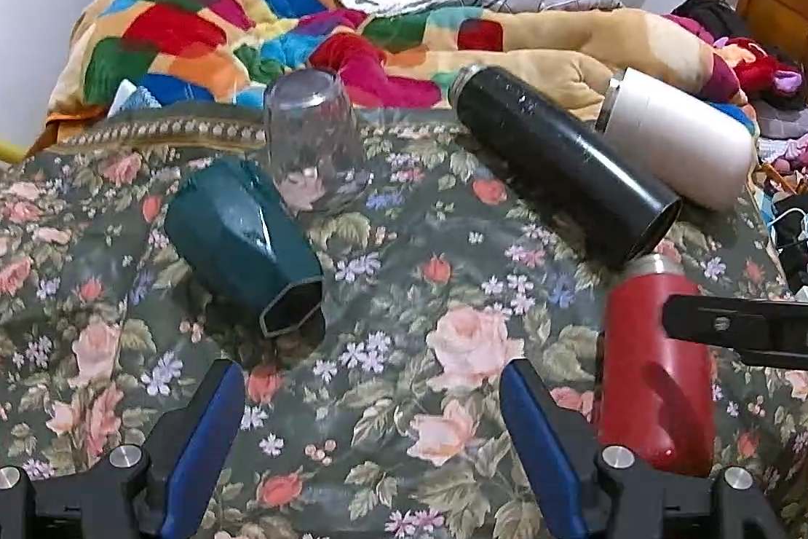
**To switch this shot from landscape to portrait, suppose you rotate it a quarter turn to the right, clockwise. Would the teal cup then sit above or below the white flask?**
Above

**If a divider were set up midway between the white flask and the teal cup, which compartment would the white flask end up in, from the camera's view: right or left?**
Right

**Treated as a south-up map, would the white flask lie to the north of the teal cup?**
No

